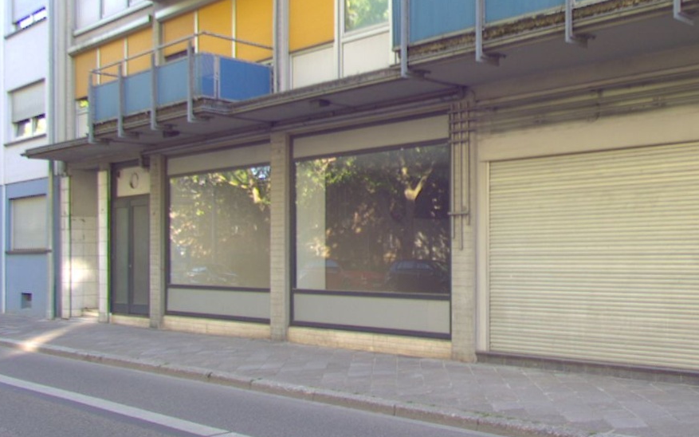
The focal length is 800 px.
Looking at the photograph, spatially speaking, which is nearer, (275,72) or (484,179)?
(484,179)

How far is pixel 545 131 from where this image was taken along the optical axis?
9.63 metres

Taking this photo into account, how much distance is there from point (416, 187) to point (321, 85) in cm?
1037

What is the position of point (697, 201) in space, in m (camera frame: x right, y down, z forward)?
(3.72, -0.18, 8.17)

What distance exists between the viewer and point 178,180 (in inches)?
649

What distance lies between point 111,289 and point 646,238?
12.6 metres

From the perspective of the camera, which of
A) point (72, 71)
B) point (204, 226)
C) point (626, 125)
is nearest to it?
point (626, 125)

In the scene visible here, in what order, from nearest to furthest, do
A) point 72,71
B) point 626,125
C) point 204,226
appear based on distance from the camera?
1. point 626,125
2. point 204,226
3. point 72,71

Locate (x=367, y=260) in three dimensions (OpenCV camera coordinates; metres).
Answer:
(0.48, 1.02, 19.96)

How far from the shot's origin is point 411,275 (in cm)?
2108

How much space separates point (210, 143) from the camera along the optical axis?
14.9m

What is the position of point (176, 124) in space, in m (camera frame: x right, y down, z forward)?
(-2.81, -1.50, 13.54)

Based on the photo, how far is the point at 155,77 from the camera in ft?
45.0

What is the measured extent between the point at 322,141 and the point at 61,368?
5.16m

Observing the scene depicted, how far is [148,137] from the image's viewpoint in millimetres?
15007

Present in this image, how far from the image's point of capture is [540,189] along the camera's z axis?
966 cm

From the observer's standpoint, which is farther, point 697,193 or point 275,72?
point 275,72

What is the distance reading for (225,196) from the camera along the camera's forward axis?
1724 cm

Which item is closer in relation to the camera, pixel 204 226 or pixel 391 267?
pixel 204 226

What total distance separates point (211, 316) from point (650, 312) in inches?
343

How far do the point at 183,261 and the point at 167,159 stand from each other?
202cm

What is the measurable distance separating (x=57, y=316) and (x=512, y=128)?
529 inches

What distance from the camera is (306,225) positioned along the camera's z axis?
13.5 m
